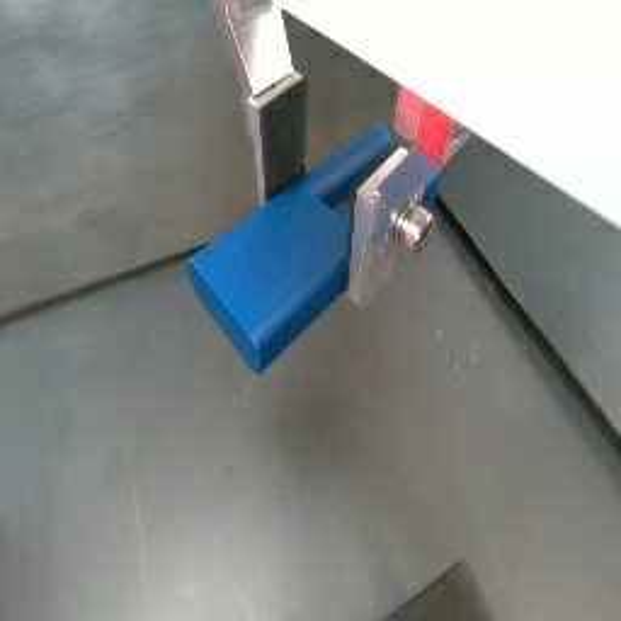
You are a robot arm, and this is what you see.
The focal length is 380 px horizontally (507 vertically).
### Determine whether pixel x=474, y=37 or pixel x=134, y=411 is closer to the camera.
pixel x=474, y=37

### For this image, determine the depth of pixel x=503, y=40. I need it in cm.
5.8

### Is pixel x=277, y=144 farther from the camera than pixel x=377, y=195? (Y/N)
Y

